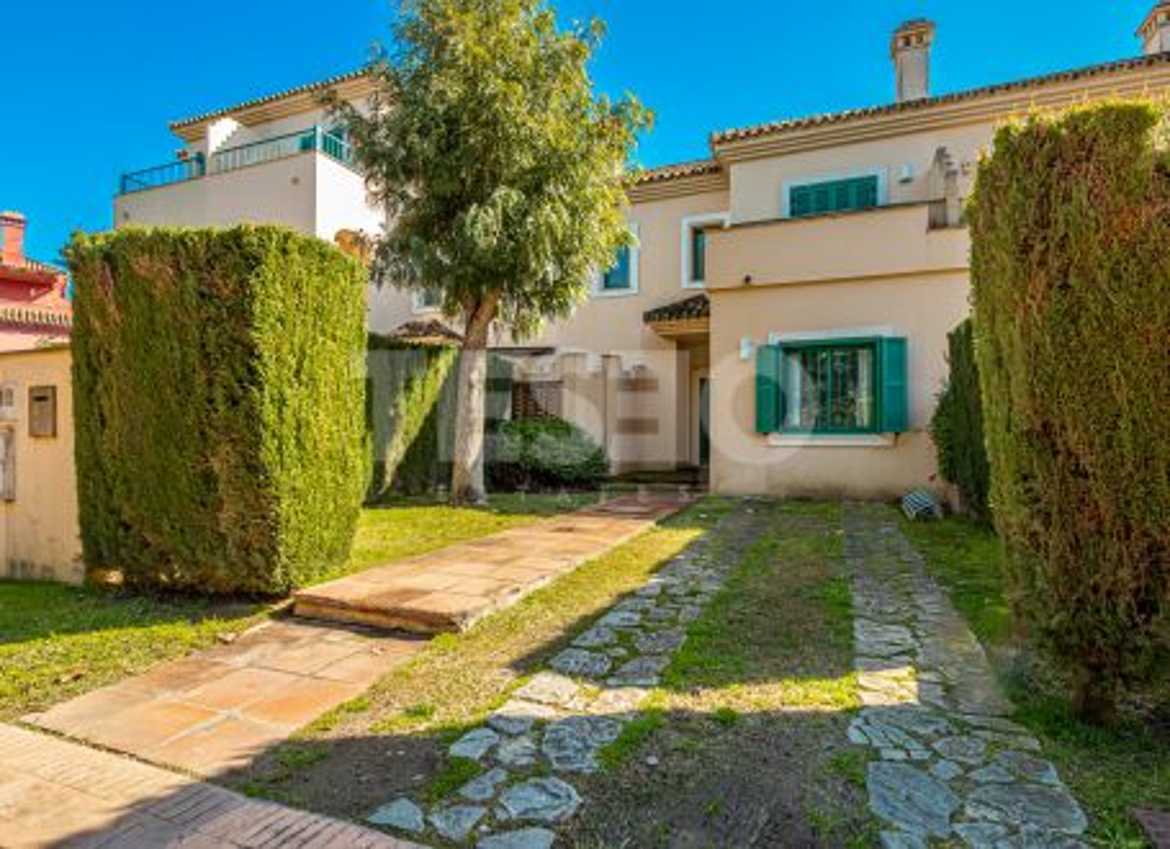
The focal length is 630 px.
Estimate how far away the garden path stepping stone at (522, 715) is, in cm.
346.5
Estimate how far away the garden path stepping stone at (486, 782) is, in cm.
283.0
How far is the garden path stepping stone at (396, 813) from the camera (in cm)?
263.1
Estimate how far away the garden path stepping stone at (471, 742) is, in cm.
319.5
